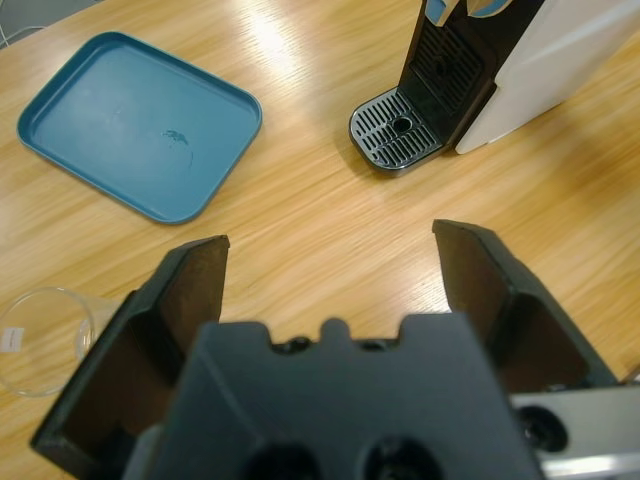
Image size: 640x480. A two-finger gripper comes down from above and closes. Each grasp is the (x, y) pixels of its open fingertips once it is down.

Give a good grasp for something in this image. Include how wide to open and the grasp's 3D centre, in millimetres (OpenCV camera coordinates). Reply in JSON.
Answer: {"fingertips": [[177, 75], [192, 58]], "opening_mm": 28, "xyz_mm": [-163, -221, 339]}

